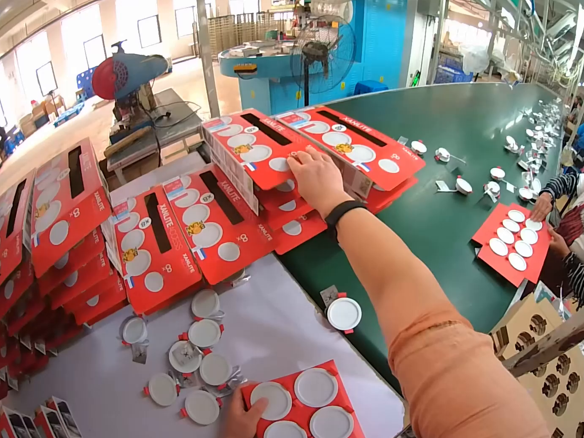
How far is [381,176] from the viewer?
1.737 ft

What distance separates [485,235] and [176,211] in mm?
919

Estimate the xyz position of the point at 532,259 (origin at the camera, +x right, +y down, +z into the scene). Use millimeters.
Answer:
(752, 129, 544)

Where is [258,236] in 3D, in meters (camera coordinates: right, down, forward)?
(-0.075, 0.040, 0.574)

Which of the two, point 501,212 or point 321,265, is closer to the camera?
point 321,265

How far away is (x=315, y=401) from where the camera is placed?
0.35m

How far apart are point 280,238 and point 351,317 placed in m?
0.26

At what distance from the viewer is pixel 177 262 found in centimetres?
52.9

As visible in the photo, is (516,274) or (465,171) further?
(465,171)

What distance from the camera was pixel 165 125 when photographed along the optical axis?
1295 mm

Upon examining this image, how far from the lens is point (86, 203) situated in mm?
316

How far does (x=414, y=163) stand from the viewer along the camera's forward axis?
22.45 inches

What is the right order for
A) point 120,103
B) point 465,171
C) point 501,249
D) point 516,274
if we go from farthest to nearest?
1. point 120,103
2. point 465,171
3. point 501,249
4. point 516,274

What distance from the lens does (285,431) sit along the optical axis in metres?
0.33

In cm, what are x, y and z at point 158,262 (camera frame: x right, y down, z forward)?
(-30.3, 9.8, 52.7)

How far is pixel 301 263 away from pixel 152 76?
1.32 meters

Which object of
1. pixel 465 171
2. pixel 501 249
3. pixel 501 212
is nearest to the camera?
pixel 501 249

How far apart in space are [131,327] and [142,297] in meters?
0.12

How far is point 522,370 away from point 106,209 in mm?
706

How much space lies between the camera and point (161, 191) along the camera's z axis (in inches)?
27.19

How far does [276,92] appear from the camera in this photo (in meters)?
2.26

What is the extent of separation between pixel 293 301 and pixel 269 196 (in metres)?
0.24

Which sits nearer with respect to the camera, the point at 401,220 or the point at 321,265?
the point at 321,265
